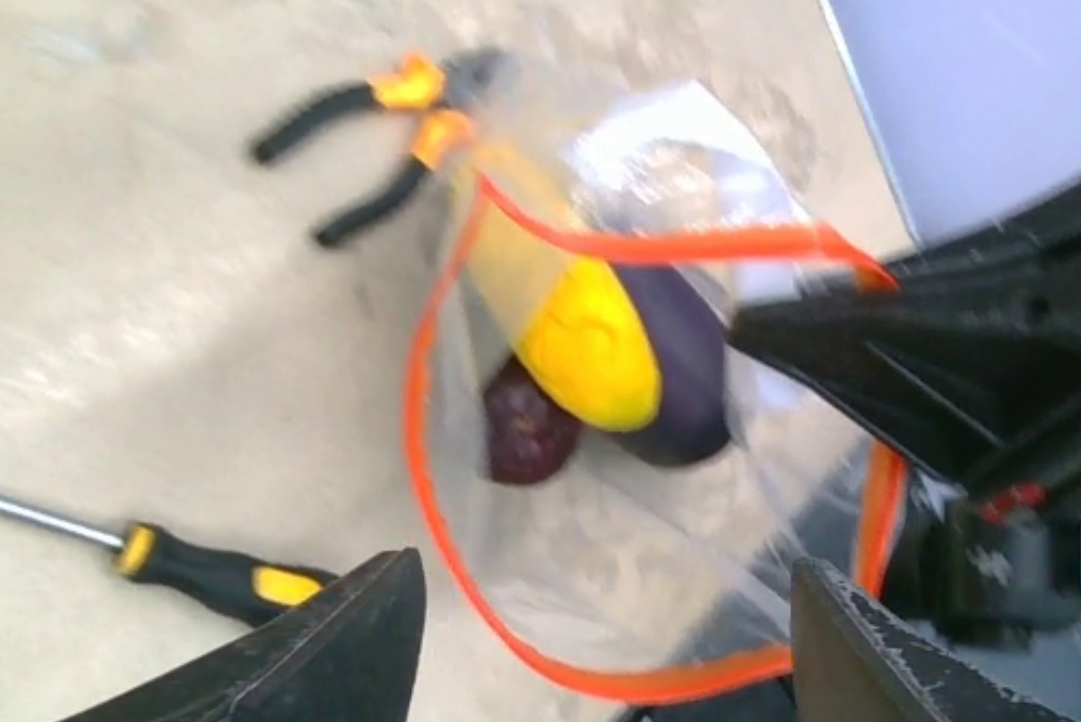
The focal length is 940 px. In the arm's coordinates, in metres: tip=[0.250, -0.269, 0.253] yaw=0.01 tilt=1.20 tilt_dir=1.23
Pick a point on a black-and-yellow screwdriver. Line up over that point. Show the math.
Black-and-yellow screwdriver: pixel (235, 582)
Going straight down, the gripper lands at: (162, 597)
Gap right in the image ≈ 0.017 m
Gap up in the image ≈ 0.005 m
Image right, in the arm's axes = (cos(yaw), sin(yaw)) = (cos(0.01), sin(0.01)) = (1.000, 0.010)
Image up, in the arm's axes = (-sin(yaw), cos(yaw)) = (-0.010, 1.000)
Move = gap right * image right + gap up * image up = 0.017 * (1.000, 0.010) + 0.005 * (-0.010, 1.000) = (0.017, 0.005) m
Goal = tip + move = (0.250, -0.269) + (0.017, 0.005) = (0.267, -0.264) m
Length of the move = sqrt(0.017^2 + 0.005^2) = 0.018 m
Lined up already (within 0.02 m)? 0.018 < 0.02, so yes
